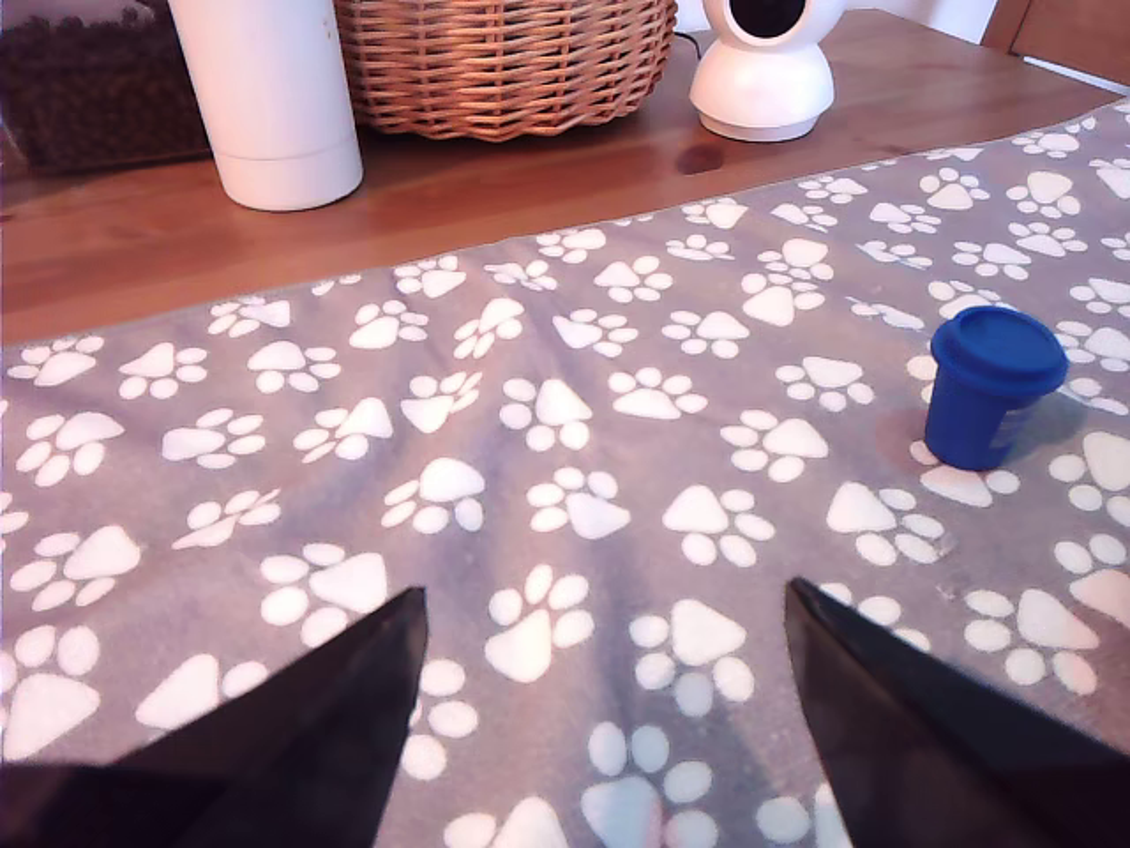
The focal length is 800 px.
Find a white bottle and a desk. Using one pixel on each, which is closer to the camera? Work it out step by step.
White bottle: pixel (269, 98), depth ≈ 36.3 cm
Desk: pixel (530, 195), depth ≈ 41.6 cm
Depths: 36.3 < 41.6
Closer to the camera: white bottle
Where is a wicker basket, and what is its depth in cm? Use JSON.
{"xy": [512, 62], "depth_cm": 42.3}
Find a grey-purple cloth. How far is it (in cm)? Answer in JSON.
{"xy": [583, 442], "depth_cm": 26.7}
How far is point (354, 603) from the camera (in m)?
0.22
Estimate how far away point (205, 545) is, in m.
0.23
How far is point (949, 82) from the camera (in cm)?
54.5
